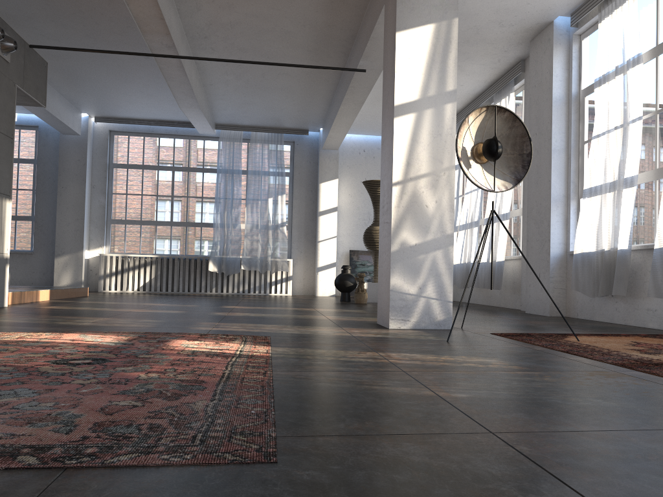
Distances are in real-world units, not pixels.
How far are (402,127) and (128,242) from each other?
992 centimetres

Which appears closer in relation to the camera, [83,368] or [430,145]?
[83,368]

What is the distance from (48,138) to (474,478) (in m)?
14.3

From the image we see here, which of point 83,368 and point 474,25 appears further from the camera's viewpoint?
point 474,25

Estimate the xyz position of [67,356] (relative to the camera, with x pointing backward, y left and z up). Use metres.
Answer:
(-2.88, 1.45, -0.48)

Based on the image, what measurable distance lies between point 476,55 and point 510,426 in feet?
27.0

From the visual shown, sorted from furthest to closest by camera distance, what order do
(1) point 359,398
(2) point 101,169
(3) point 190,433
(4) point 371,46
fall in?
1. (2) point 101,169
2. (4) point 371,46
3. (1) point 359,398
4. (3) point 190,433

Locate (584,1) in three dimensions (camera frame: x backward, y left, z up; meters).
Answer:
(-7.16, -2.85, 3.24)

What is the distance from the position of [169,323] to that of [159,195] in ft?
29.8

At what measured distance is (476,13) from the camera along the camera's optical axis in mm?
7540

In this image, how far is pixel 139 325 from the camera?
15.9 feet

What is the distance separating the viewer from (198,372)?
2558 millimetres

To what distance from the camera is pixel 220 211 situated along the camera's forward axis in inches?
532

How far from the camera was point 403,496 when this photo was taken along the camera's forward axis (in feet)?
3.85

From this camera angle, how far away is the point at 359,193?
14.2 m

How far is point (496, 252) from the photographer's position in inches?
381

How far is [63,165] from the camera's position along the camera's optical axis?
1281 centimetres

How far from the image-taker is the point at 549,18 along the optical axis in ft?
25.1

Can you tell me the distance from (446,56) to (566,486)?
15.4 ft

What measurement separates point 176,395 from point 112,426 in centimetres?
45

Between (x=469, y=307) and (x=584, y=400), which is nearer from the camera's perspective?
(x=584, y=400)

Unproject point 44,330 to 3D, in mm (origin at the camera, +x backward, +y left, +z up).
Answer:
(-4282, 2321, -518)

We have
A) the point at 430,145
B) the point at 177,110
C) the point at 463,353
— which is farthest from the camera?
the point at 177,110
